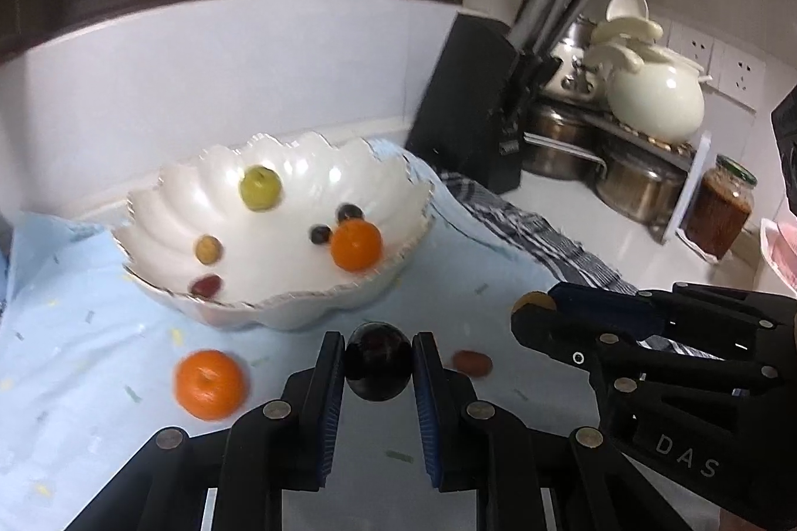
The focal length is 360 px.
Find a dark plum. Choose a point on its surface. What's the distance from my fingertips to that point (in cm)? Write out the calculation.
Where the fingertips would meet: at (377, 345), depth ≈ 13.1 cm
Dark plum: at (377, 369), depth ≈ 11.4 cm
Ahead = object depth - fingertip depth = 11.4 - 13.1 = -1.7 cm
Right of the fingertips ≈ 0.0 cm
Down from the fingertips ≈ 0.4 cm
Straight-line distance = √(ahead² + right² + down²) = √((-1.7)² + 0.0² + 0.4²) = 1.7 cm
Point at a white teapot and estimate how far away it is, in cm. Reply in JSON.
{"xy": [655, 96], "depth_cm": 32.8}
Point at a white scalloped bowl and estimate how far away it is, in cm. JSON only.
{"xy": [171, 228], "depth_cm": 32.1}
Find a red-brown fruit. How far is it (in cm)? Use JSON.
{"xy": [472, 361], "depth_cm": 23.8}
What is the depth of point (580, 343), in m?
0.11
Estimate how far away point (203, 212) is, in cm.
35.9
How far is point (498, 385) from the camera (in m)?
0.23
